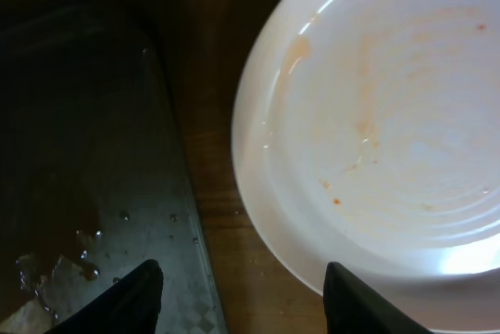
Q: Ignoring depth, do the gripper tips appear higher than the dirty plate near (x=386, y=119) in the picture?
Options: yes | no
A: no
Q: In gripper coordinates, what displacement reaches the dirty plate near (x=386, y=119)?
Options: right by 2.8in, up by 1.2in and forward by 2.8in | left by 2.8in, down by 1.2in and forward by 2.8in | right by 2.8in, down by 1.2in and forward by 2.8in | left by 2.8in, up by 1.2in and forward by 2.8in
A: right by 2.8in, up by 1.2in and forward by 2.8in
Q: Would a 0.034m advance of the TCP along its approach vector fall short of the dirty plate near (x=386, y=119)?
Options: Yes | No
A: Yes
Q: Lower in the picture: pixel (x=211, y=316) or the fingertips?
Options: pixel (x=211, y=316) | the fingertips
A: pixel (x=211, y=316)
